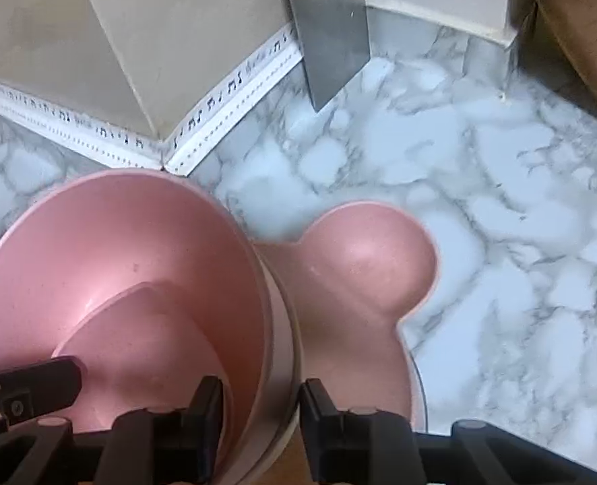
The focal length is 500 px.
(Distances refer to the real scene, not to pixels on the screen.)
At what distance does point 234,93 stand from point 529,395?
0.279m

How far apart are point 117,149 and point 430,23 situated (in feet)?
0.901

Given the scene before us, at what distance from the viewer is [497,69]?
38.4 centimetres

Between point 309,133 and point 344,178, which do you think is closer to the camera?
point 344,178

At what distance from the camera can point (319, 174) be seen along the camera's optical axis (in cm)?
37.5

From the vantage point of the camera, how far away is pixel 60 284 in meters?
0.159

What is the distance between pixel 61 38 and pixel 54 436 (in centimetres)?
27.1

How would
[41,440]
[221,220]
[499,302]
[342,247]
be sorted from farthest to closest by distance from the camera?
[499,302] > [342,247] > [221,220] > [41,440]

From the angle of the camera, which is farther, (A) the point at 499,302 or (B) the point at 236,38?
(B) the point at 236,38

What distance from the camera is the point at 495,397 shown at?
265 millimetres

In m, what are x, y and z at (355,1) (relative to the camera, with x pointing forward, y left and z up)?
(0.390, -0.051, 0.204)

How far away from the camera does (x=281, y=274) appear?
0.877 feet

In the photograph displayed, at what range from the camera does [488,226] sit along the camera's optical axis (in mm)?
331

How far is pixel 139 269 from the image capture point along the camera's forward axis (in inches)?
6.61

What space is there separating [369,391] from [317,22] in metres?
0.276

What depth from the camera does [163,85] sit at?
11.51 inches

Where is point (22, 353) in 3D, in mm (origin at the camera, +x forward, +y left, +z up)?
(150, 94, -37)

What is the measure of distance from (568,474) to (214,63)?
12.41 inches

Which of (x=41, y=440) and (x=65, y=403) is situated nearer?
(x=41, y=440)

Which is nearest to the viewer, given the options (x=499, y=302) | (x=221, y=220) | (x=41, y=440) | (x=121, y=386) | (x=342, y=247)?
(x=41, y=440)

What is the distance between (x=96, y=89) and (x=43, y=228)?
0.184 meters

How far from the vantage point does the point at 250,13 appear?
1.076 feet

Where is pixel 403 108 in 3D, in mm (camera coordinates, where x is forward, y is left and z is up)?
(407, -89, 113)
